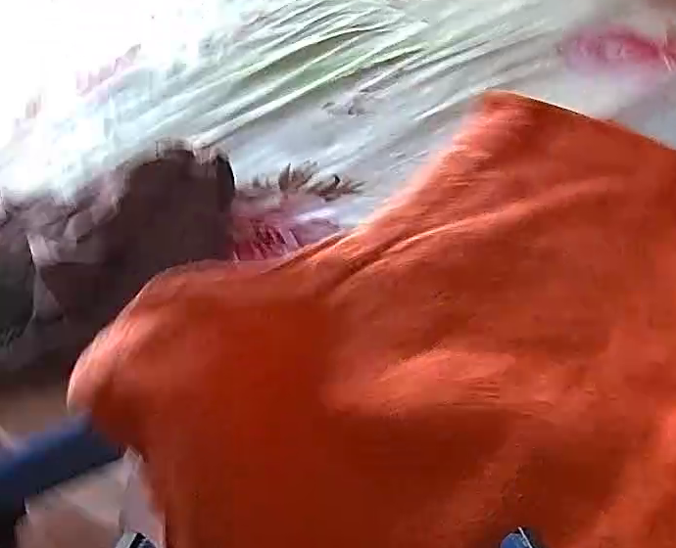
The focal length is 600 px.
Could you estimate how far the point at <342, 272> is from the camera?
Roughly 176 mm.
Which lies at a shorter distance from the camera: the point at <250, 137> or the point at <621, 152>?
The point at <621, 152> is closer.
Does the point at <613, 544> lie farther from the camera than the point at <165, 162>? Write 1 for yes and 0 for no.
0
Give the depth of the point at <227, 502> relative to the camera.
Roughly 130 mm.
